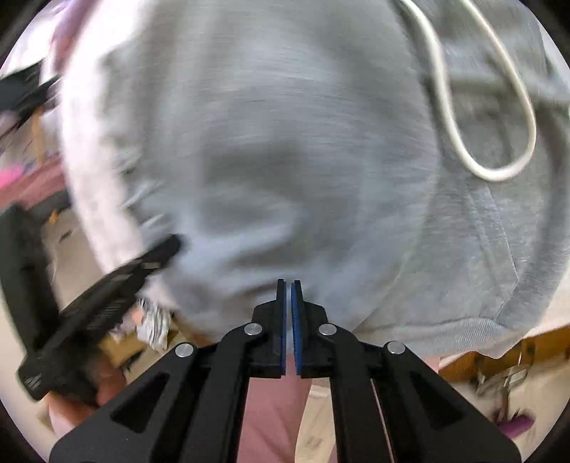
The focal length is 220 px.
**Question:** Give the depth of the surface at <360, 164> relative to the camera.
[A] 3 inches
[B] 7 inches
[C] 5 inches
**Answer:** C

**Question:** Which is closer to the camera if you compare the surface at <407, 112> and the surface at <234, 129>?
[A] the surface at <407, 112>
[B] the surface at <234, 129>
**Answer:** A

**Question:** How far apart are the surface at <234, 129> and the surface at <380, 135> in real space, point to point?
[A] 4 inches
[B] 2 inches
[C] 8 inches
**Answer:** A

